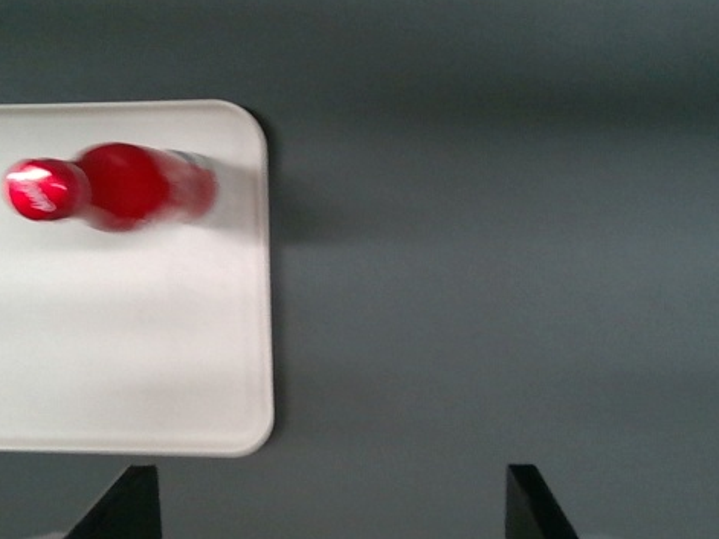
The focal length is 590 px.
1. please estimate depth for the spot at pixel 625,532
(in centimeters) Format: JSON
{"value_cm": 46.1}
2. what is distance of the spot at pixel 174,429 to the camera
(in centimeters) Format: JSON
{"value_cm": 46.0}
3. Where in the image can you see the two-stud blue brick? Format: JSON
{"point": null}
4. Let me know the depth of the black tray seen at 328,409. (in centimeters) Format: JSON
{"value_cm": null}
